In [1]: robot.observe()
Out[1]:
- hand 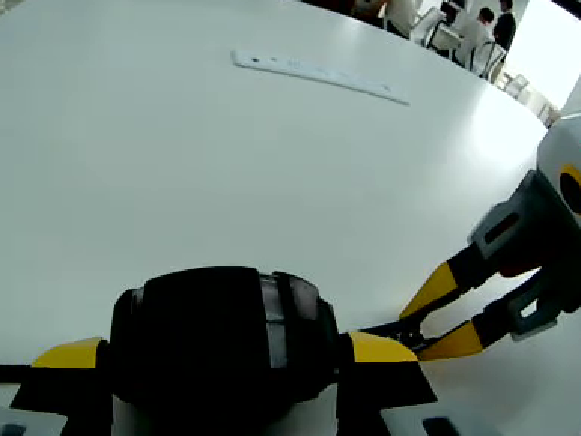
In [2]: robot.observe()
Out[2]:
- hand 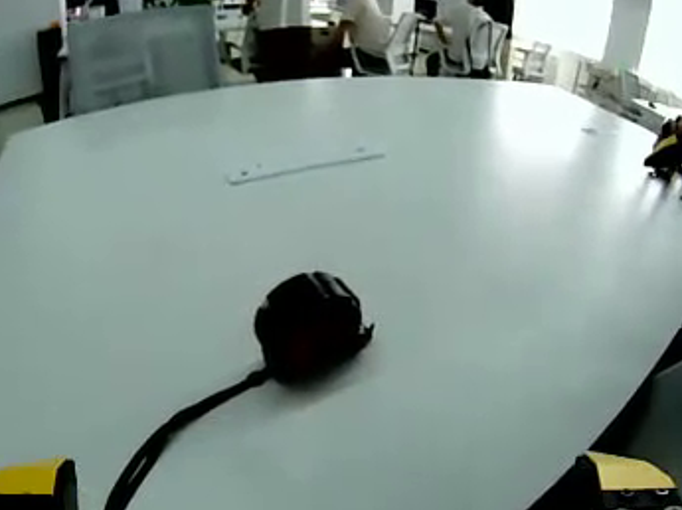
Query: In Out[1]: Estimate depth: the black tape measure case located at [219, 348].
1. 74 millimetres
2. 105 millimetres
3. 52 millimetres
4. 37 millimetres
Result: 1
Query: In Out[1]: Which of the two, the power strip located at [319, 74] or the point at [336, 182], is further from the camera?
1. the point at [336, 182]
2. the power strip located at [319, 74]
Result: 2
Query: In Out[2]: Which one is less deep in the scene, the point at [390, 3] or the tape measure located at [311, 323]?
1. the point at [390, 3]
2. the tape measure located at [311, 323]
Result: 2
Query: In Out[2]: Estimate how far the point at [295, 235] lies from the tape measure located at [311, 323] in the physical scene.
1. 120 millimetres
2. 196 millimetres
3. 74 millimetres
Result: 2
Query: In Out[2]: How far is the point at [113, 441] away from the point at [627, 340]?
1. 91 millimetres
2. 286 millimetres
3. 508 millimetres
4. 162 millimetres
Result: 3
